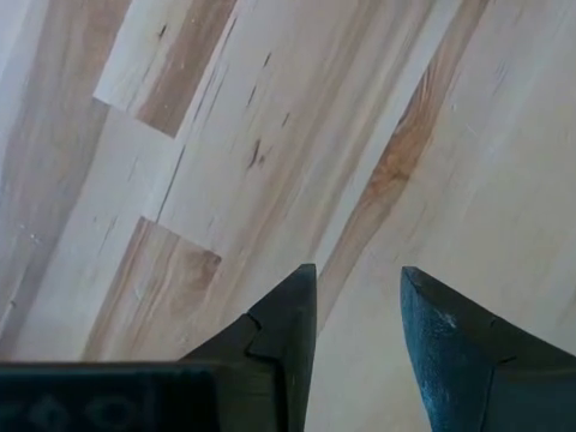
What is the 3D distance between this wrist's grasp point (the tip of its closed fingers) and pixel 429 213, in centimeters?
7.4

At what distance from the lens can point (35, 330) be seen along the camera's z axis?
20.7cm

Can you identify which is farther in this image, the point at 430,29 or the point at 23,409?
the point at 430,29

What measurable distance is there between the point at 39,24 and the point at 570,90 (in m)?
0.24

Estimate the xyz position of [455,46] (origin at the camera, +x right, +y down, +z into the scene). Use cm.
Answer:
(7.1, -7.2, 15.8)

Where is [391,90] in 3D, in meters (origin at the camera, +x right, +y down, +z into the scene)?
(0.045, -0.054, 0.164)

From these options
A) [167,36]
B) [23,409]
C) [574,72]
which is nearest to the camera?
[23,409]

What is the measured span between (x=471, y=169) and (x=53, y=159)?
19.3 cm

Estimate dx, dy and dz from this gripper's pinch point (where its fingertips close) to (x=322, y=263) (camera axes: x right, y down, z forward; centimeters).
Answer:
(-0.6, 0.1, 6.9)

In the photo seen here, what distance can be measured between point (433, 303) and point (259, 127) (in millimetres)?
120

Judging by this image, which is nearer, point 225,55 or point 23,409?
point 23,409

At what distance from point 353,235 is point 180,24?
0.400 feet

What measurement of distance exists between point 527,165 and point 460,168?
2.8 centimetres

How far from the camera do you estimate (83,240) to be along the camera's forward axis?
0.20m

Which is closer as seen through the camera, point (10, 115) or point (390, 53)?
point (390, 53)

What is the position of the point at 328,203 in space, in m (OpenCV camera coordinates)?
(0.018, -0.006, 0.174)

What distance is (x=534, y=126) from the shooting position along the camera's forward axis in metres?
0.15

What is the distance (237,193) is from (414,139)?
0.272ft

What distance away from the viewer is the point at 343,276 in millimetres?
175

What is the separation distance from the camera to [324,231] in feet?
0.57

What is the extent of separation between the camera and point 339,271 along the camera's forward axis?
175 millimetres

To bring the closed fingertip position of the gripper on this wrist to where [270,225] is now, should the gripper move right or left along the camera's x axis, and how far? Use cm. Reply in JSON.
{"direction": "left", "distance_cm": 2.9}

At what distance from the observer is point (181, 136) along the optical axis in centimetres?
18.4

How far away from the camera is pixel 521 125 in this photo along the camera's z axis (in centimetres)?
15.5

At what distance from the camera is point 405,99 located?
16.3 cm

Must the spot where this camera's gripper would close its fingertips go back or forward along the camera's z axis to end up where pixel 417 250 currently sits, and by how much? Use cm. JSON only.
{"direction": "forward", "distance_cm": 6.0}

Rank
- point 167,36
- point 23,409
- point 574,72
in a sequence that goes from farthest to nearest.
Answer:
point 167,36, point 574,72, point 23,409
